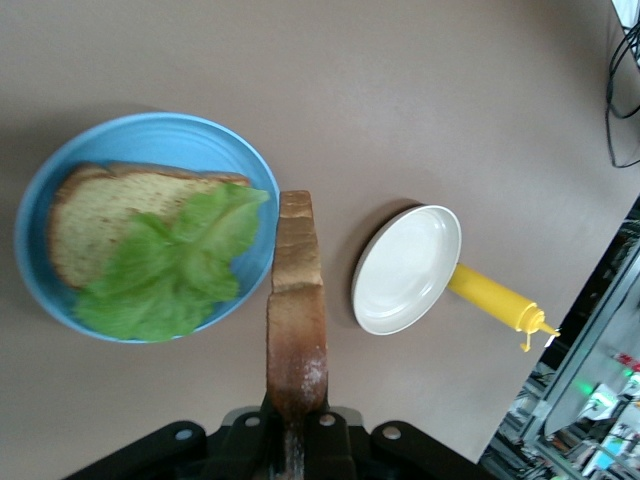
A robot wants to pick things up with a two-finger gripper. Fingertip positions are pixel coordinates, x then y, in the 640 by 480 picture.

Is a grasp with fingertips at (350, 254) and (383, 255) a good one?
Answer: Yes

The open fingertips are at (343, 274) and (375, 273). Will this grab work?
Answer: Yes

